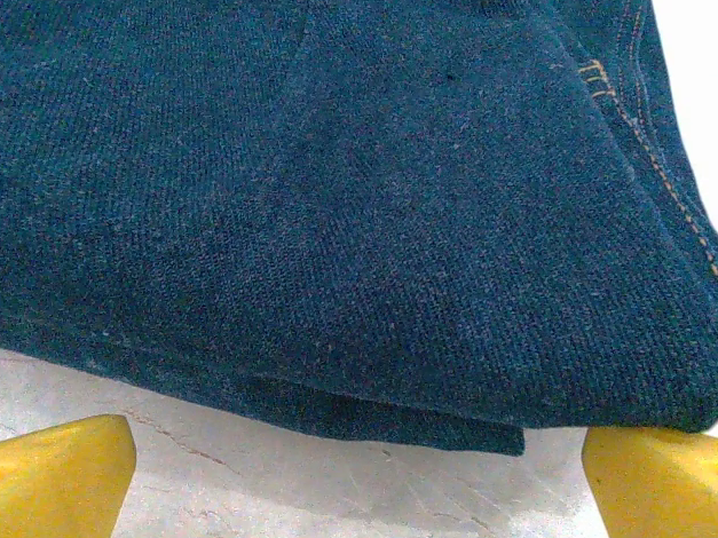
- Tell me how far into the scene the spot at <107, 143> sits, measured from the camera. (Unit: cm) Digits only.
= 11.5
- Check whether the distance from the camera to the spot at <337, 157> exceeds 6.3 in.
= no
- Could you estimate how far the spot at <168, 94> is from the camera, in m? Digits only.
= 0.130
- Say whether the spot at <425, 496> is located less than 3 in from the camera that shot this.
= no
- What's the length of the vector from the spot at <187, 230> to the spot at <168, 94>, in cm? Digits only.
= 5.5
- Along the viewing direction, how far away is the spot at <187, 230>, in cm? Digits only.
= 9.9
